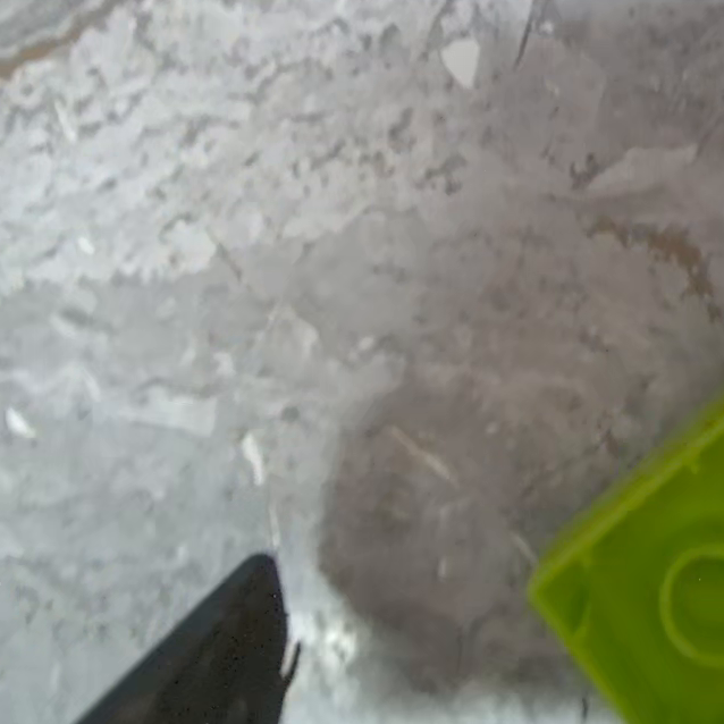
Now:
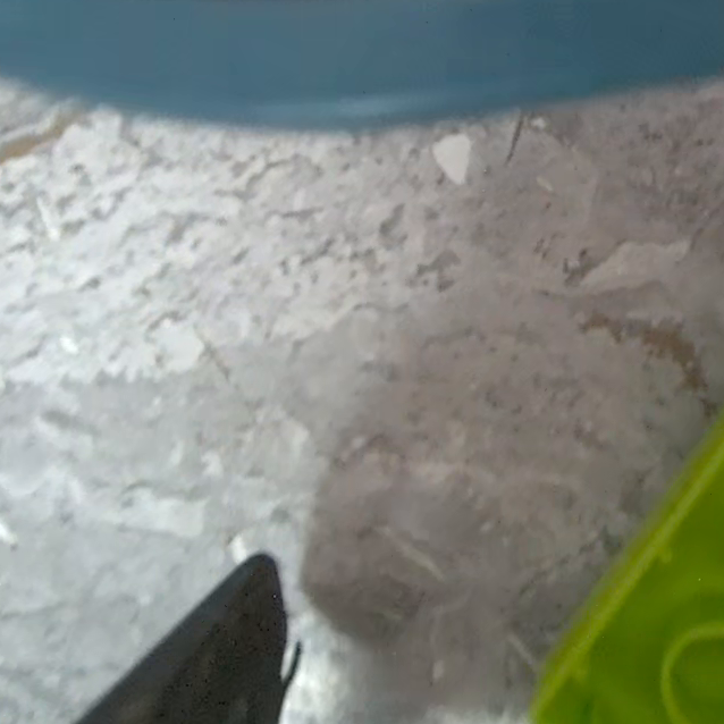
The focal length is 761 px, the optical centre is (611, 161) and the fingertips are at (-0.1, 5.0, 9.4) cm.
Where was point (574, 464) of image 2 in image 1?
[579, 368]
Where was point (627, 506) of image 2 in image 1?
[631, 411]
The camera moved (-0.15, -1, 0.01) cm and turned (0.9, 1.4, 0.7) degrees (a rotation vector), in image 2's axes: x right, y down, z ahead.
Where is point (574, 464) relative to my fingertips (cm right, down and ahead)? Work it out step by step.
In image 1: (579, 368)
Lens distortion: small
With the camera's turn undone = (579, 368) rotated by (-0.9, -1.4, -0.7) degrees = (563, 382)
Disparity in y = 382 - 464 = -82 px
Pixels from centre = 382 - 161 = 221 px
Depth = (focal length * move down - pixels from centre * move ahead) / disparity = (761 * (-1) - 221 * 0.01) / (-82) = (-761 - 2.21) / (-82) = -763.21 / (-82) = 9.3 cm
Right of the camera ≈ -0.4 cm
Down from the camera ≈ 3.5 cm
From the fingertips = (right, down, depth) - fingertips = (-0.4, 3.5, 9.3) - (-0.1, 5.0, 9.4) = (-0.3, -1.5, -0.1) cm
Between the fingers? maybe
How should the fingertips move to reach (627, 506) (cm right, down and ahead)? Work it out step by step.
In image 1: (631, 411)
Lens distortion: small
With the camera's turn undone = (631, 411) rotated by (-0.9, -1.4, -0.7) degrees = (616, 424)
Disparity in y = 424 - 506 = -82 px
Pixels from centre = 424 - 161 = 263 px
Depth = (focal length * move down - pixels from centre * move ahead) / disparity = (761 * (-1) - 263 * 0.01) / (-82) = (-761 - 2.63) / (-82) = -763.63 / (-82) = 9.3 cm
Right of the camera ≈ 0.2 cm
Down from the camera ≈ 4.0 cm
From the fingertips = (right, down, depth) - fingertips = (0.2, 4.0, 9.3) - (-0.1, 5.0, 9.4) = (0.3, -1.0, -0.1) cm
Between the fingers? maybe
